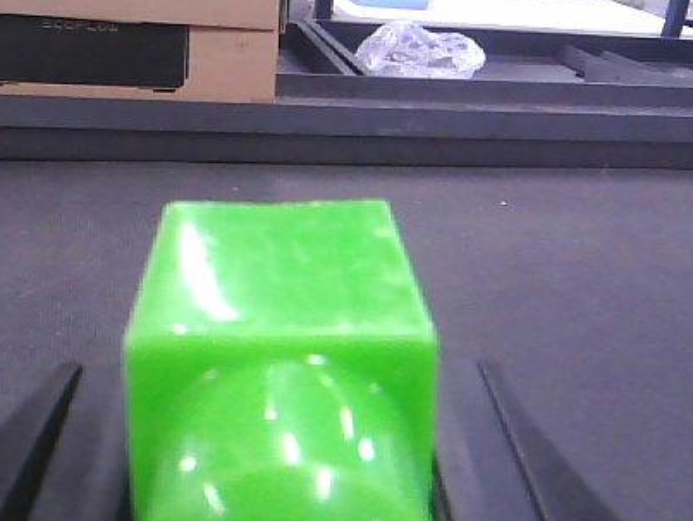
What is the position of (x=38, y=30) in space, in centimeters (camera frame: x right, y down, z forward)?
(-32.9, -24.6, 86.9)

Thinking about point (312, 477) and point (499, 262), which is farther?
point (499, 262)

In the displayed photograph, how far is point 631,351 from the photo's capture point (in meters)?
0.744

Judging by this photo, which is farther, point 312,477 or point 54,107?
point 54,107

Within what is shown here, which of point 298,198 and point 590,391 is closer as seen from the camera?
point 590,391

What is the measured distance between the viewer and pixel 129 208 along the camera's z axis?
843mm

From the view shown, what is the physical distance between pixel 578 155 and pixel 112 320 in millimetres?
688

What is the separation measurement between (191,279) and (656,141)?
1137 mm

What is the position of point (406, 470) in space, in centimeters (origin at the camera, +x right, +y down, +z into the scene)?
(0.5, 1.9, 8.3)

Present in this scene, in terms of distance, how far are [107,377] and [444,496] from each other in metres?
0.046

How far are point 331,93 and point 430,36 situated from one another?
2.019 feet

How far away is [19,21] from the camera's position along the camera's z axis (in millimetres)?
859

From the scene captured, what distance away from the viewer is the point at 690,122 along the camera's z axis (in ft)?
3.760

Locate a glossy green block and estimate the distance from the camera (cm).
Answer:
(275, 300), 9.3 cm

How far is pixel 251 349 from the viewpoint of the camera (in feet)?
0.284

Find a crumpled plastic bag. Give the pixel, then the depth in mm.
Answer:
[420,50], 1732 mm

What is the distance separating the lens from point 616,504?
57.2cm

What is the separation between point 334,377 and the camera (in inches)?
3.40

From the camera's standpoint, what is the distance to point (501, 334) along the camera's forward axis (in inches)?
28.97
